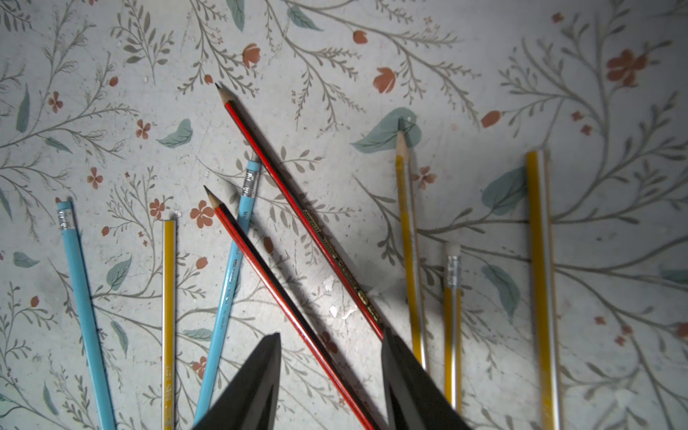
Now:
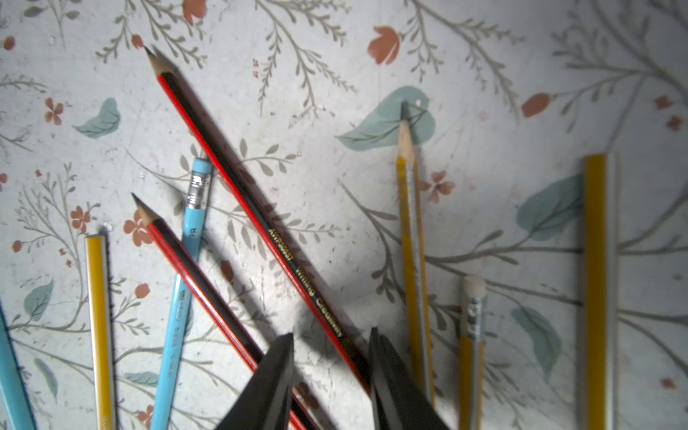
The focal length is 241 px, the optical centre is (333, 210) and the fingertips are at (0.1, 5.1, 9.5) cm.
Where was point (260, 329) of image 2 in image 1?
[292, 290]
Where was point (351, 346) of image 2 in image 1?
[365, 297]
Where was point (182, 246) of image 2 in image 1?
[238, 224]
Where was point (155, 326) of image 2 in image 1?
[210, 291]
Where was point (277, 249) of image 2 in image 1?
[309, 225]
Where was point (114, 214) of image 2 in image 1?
[183, 204]
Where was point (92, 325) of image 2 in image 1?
[163, 289]
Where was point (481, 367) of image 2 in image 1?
[459, 311]
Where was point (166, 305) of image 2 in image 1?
[219, 273]
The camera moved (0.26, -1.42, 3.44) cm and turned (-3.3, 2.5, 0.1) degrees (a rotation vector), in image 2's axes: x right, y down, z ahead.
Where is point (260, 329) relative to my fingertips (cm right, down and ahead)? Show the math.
Same point in image 1: (292, 290)
Lens distortion: small
With the camera's turn undone = (292, 290) rotated by (3.3, -2.5, -0.1) degrees = (282, 276)
Shift in y = 276 - 329 = -53 px
Pixels from centre = 276 - 210 = 66 px
Depth = (focal length × move down - pixels from centre × move ahead) / shift = (241 × (-1.42) - 66 × 3.44) / (-53) = (-342.22 - 227.04) / (-53) = -569.26 / (-53) = 10.7 cm
Right of the camera ≈ -3.3 cm
Down from the camera ≈ 4.9 cm
From the fingertips = (right, down, depth) - fingertips = (-3.3, 4.9, 10.7) - (0.1, 5.1, 9.5) = (-3.4, -0.2, 1.2) cm
Would closing now pinch that exact spot? maybe
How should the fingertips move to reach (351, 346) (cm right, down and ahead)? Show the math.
Same point in image 1: (365, 297)
Lens distortion: small
With the camera's turn undone = (365, 297) rotated by (3.3, -2.5, -0.1) degrees = (354, 281)
Shift in y = 281 - 346 = -65 px
Pixels from centre = 281 - 210 = 71 px
Depth = (focal length × move down - pixels from centre × move ahead) / shift = (241 × (-1.42) - 71 × 3.44) / (-65) = (-342.22 - 244.24) / (-65) = -586.46 / (-65) = 9.0 cm
Right of the camera ≈ 0.7 cm
Down from the camera ≈ 4.7 cm
From the fingertips = (right, down, depth) - fingertips = (0.7, 4.7, 9.0) - (0.1, 5.1, 9.5) = (0.6, -0.4, -0.5) cm
Would closing now pinch that exact spot? yes
